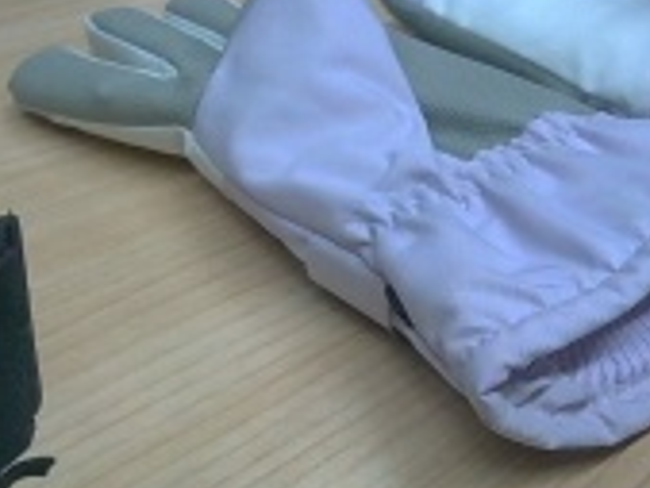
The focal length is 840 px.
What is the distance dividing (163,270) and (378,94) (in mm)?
73

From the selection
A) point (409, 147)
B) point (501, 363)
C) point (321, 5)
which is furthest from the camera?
point (321, 5)

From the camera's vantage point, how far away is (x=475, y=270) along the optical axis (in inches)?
6.42

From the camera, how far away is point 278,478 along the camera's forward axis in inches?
6.45

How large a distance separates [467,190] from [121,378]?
0.291 ft

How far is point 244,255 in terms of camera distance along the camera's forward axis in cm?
22.5

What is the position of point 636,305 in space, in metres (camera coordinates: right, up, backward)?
(0.059, -0.012, -0.156)

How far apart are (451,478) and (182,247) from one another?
0.335 feet

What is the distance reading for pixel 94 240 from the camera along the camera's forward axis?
0.768ft

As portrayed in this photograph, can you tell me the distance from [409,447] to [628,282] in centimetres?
5.4

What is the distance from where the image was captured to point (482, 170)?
0.640 ft

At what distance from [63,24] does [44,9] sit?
2.5cm

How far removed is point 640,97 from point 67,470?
0.597ft

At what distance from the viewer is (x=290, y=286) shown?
8.39 inches

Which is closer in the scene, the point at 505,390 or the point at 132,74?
the point at 505,390

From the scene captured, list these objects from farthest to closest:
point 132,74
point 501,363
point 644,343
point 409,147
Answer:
1. point 132,74
2. point 409,147
3. point 644,343
4. point 501,363

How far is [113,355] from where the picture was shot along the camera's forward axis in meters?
0.195

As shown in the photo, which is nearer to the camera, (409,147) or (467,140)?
(409,147)

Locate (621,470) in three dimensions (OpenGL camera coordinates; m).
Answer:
(0.058, -0.044, -0.161)

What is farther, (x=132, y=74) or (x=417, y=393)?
(x=132, y=74)

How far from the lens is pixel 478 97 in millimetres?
256

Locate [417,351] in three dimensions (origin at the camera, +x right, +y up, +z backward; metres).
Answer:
(0.021, -0.025, -0.192)

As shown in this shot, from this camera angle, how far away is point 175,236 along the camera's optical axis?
234 mm
